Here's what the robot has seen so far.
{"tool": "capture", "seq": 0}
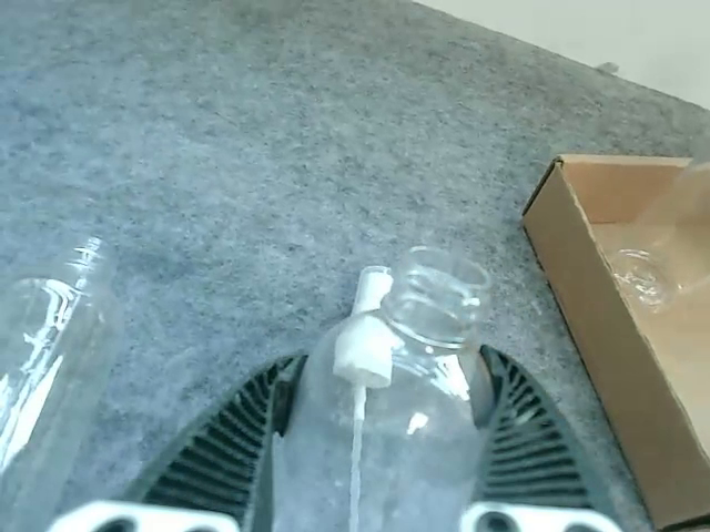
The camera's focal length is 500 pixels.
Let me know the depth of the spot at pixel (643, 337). 17.2 cm from the camera.
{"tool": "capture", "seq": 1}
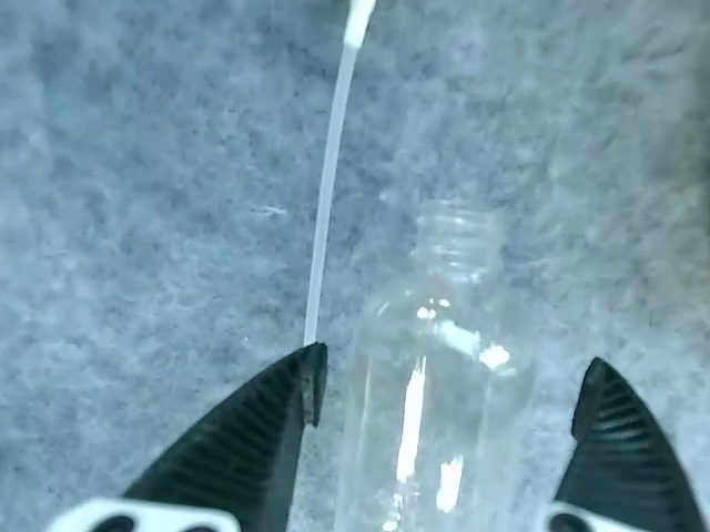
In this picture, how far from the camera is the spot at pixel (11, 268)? 12.6 cm, roughly.
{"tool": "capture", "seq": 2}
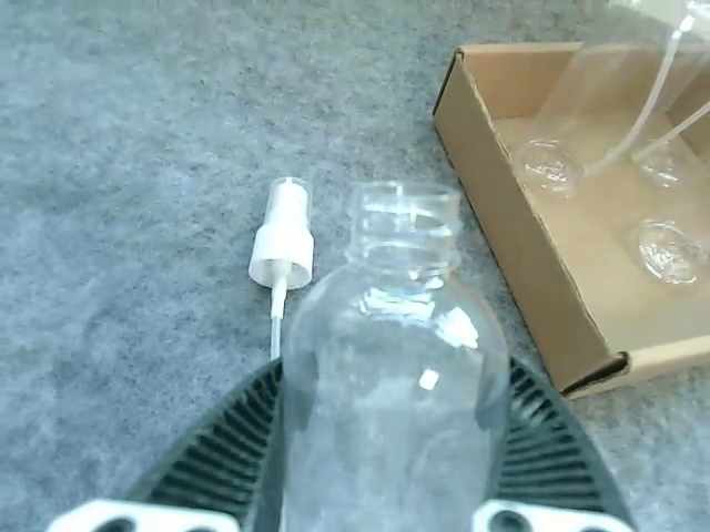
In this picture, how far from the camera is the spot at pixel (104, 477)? Estimated at 14.9 cm.
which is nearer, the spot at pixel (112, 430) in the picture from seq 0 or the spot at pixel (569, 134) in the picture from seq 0 Closer: the spot at pixel (112, 430) in the picture from seq 0
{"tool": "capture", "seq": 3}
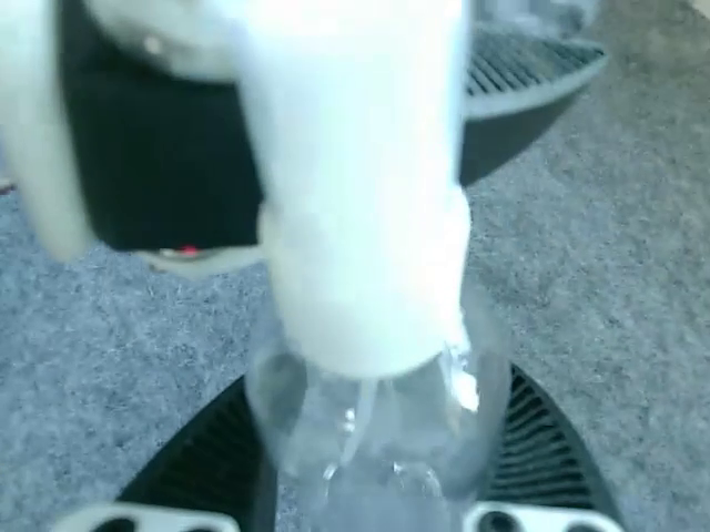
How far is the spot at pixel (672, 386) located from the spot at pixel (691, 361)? Estimated: 1.8 cm.
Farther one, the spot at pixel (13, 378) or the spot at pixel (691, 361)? The spot at pixel (691, 361).
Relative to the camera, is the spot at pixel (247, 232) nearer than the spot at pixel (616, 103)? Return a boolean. True
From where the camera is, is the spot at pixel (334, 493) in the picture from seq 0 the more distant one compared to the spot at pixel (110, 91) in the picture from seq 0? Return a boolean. False
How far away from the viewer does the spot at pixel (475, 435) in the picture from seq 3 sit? The spot at pixel (475, 435) in the picture from seq 3 sits about 9.5 cm away.
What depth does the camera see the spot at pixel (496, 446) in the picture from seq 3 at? About 9.6 cm.
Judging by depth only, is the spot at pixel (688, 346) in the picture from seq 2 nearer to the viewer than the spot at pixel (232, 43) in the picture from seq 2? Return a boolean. True
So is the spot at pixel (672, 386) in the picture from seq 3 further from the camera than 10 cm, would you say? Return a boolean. True
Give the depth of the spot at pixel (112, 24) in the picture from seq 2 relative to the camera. Depth: 25.1 cm.
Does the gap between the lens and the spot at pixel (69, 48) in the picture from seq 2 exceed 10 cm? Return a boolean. True
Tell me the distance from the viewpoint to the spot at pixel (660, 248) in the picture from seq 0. Its depth is about 25.6 cm.
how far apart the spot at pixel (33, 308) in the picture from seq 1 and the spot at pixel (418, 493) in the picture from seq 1 The distance is about 11.5 cm.
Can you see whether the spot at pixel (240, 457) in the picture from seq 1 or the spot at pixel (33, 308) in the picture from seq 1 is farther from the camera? It's the spot at pixel (33, 308) in the picture from seq 1.
